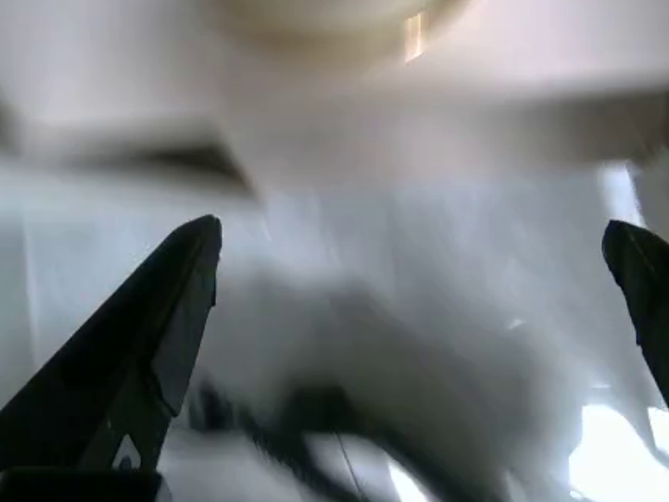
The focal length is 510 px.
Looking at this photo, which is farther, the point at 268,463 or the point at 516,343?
the point at 516,343

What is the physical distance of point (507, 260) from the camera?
2.013 feet

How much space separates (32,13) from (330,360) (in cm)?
51.5

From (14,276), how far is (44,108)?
61.5 cm

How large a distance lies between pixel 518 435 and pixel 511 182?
0.312 m

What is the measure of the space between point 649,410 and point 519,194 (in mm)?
295

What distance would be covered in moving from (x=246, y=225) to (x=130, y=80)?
447 millimetres

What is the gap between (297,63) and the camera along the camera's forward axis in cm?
24.6

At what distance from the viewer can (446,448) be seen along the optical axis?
642mm

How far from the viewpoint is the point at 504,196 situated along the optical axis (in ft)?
2.006

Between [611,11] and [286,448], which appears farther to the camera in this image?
[286,448]

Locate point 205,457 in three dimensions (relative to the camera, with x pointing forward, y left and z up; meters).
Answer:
(0.460, 0.112, -0.181)

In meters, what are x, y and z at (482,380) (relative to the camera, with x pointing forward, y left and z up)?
(0.626, -0.185, -0.162)

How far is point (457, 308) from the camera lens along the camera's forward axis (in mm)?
634

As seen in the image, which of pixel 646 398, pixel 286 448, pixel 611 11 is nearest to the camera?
pixel 611 11

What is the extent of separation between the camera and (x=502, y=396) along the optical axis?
2.032ft

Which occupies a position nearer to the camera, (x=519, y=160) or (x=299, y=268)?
(x=519, y=160)

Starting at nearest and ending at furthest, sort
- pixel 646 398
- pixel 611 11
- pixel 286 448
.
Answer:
pixel 611 11
pixel 286 448
pixel 646 398

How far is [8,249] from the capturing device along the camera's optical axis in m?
0.789

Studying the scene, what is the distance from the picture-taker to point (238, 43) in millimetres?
253

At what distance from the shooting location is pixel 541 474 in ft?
1.990

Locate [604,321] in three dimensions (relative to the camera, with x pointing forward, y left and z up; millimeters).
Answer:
(582, -320, -84)

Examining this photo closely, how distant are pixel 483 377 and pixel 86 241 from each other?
59.9 cm
